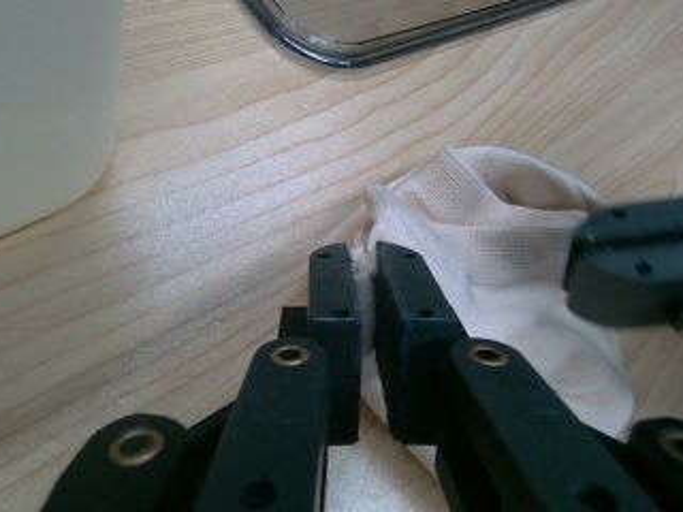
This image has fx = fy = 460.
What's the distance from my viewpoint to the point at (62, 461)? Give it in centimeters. 9.2 cm
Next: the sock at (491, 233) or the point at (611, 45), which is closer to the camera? The sock at (491, 233)
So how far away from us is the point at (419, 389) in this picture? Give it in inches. 3.0 in
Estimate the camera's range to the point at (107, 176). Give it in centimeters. 12.0 cm
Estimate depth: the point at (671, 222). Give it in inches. 4.1 in
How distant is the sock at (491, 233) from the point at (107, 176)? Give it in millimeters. 105 mm
